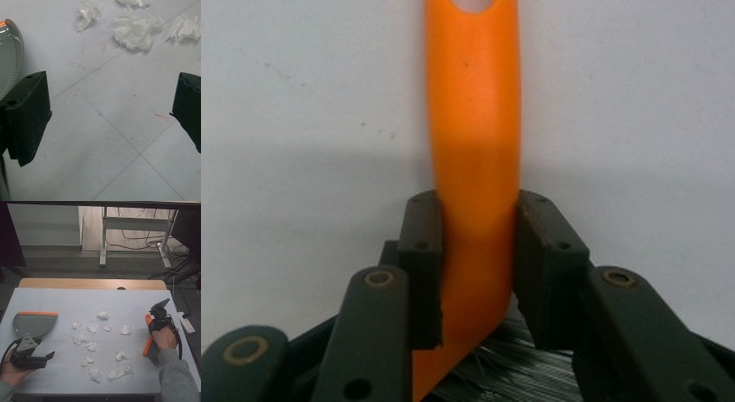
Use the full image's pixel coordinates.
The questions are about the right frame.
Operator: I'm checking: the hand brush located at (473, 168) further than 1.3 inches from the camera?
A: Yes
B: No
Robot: A
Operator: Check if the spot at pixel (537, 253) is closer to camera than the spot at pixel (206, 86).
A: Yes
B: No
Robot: A
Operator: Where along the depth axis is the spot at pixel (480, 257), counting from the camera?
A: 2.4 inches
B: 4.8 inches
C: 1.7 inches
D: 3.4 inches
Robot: D
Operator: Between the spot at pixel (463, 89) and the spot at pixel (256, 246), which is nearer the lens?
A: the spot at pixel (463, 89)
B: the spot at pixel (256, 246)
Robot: A
